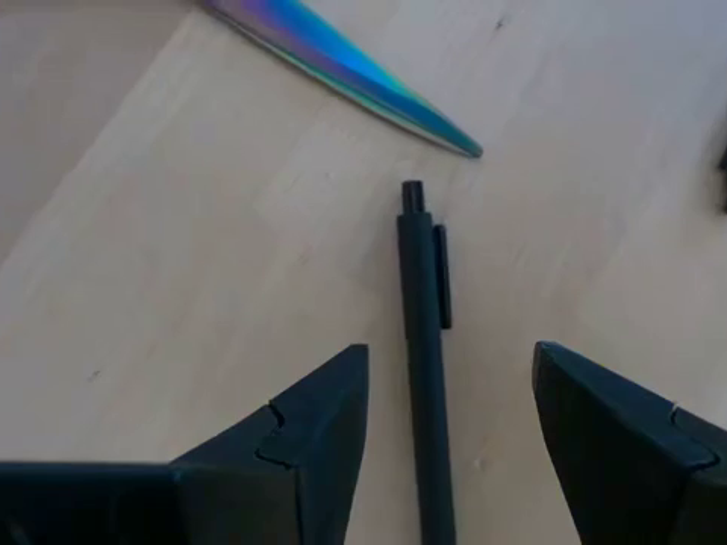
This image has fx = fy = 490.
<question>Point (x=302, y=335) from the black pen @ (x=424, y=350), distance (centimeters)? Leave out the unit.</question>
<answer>3.5</answer>
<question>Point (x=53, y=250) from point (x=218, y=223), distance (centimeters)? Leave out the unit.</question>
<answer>4.6</answer>
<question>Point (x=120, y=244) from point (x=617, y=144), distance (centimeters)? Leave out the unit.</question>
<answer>14.7</answer>
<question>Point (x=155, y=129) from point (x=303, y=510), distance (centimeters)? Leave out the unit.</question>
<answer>11.7</answer>
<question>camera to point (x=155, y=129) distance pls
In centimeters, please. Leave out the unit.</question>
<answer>14.1</answer>
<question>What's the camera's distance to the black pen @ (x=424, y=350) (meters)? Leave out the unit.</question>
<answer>0.135</answer>
